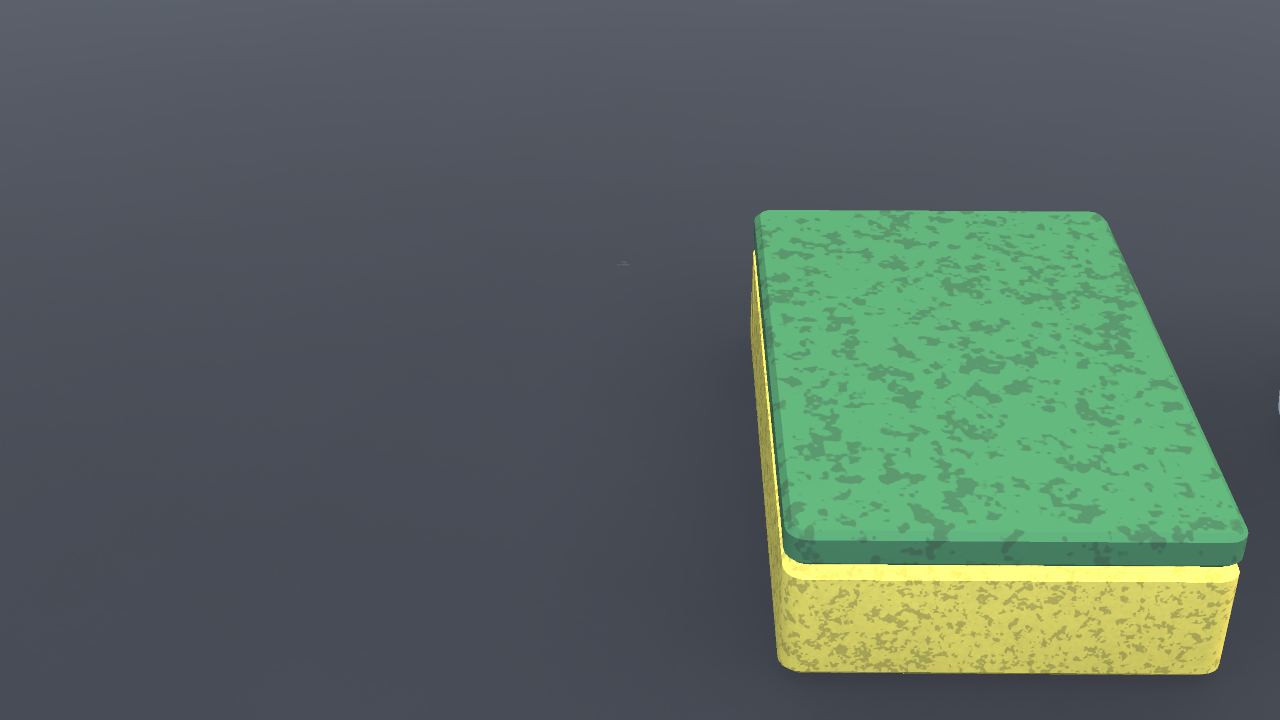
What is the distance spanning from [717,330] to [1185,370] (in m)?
0.089

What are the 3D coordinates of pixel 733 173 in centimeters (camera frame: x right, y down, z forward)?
(2.1, -4.2, 41.1)

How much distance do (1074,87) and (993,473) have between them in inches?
8.47

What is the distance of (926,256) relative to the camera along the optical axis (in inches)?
12.62

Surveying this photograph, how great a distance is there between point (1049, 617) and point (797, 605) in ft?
0.119

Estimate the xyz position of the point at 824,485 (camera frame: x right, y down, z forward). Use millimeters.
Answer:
(27, 18, 261)

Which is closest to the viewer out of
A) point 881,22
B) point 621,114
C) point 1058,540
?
point 1058,540

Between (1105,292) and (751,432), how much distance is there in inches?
2.59

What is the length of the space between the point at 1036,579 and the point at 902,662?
24 millimetres

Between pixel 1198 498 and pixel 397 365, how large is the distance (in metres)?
0.151

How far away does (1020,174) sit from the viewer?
0.411m

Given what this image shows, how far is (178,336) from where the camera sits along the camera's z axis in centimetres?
34.9

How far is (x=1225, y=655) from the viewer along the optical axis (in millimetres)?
271

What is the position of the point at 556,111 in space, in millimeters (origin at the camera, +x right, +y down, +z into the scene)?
(-20, -61, 440)

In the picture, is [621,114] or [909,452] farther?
[621,114]

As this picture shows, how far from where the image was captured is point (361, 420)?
1.065ft

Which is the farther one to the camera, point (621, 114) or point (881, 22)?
point (881, 22)

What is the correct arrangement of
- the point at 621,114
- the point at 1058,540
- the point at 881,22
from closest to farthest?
the point at 1058,540 < the point at 621,114 < the point at 881,22

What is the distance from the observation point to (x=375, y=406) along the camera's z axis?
12.93 inches

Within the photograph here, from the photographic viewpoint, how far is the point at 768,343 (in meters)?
0.297

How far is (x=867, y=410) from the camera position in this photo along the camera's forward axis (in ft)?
0.913

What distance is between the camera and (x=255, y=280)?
36.8 centimetres
